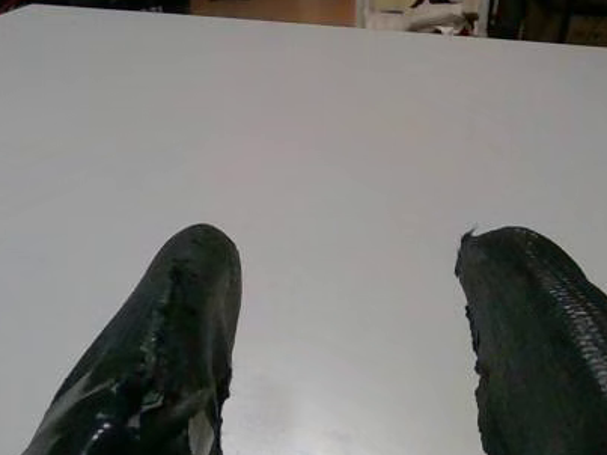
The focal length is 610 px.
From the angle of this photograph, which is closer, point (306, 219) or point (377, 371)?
point (377, 371)

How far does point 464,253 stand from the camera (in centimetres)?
10.5

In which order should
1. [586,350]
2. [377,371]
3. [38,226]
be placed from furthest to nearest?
[38,226], [377,371], [586,350]

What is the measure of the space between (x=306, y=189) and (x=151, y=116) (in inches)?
6.59

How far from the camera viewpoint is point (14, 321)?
27.6cm

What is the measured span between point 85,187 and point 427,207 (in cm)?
20.8

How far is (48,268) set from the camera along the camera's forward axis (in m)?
0.308

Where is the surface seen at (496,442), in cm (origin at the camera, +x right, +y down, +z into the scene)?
(2.8, 3.1, 8.8)

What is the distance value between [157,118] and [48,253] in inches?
7.17

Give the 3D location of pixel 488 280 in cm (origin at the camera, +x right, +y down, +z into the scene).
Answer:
(2.8, 0.8, 9.2)

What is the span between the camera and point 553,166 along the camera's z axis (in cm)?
40.1

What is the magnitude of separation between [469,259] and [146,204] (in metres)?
0.287

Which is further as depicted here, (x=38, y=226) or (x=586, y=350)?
(x=38, y=226)

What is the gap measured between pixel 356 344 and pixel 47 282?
6.05 inches

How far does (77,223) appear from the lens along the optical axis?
0.345 meters

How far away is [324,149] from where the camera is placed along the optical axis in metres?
0.423

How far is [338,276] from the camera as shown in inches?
11.77

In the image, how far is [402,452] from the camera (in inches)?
8.37

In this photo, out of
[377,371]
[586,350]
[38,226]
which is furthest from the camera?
[38,226]

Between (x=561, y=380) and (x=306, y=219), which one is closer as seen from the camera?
(x=561, y=380)

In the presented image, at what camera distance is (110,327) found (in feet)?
0.244

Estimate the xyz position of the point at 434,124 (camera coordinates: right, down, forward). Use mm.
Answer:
(99, -79, 461)
